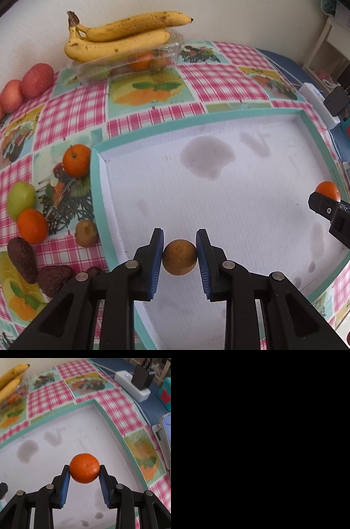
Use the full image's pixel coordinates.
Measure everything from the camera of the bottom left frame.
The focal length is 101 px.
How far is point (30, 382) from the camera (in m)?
0.300
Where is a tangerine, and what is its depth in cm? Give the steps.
Location: (85, 468)
Edges: (69, 468), (99, 468)
Size in pixels = 99 − 69 = 30 px
True size ≈ 3.4 cm
Depth = focal length × true size ÷ size in pixels = 101 × 3.4 ÷ 30 = 11.4 cm
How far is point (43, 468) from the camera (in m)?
0.180
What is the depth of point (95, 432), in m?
0.199
